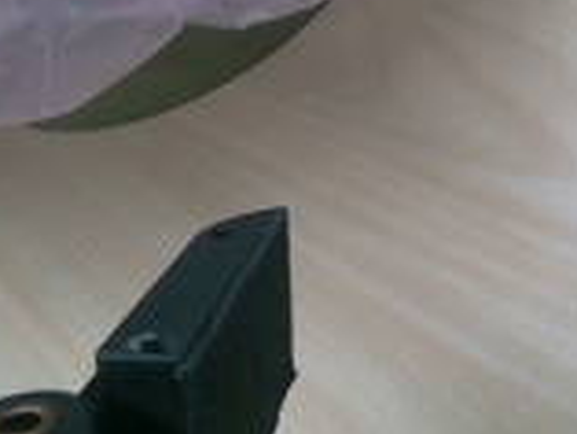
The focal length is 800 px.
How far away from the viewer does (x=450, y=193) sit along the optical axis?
0.621 feet

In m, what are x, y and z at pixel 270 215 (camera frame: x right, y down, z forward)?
(-0.002, 0.000, 0.105)

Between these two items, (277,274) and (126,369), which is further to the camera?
(277,274)

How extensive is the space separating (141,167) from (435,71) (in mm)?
88

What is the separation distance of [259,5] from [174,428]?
0.151 meters

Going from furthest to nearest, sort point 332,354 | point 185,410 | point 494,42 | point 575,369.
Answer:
point 494,42, point 332,354, point 575,369, point 185,410

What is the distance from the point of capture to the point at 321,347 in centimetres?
18.3

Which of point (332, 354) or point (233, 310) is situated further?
point (332, 354)

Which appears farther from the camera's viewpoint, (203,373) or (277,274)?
(277,274)

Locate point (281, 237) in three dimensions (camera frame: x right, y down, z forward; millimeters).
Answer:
(0, 2, 100)

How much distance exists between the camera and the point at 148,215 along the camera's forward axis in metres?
0.228

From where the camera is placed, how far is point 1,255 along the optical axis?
243mm

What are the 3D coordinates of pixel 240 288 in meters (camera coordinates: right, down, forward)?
(-0.004, 0.007, 0.085)

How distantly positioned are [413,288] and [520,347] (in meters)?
0.029

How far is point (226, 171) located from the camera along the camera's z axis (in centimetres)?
22.5

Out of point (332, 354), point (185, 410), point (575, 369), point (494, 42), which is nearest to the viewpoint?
point (185, 410)

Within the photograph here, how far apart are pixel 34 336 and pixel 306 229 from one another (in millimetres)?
77

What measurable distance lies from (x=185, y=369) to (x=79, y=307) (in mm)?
156

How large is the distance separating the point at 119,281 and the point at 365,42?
3.70 inches

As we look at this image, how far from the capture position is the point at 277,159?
219 millimetres

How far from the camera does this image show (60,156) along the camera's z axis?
0.843ft

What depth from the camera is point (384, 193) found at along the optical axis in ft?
0.649

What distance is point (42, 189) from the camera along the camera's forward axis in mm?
252
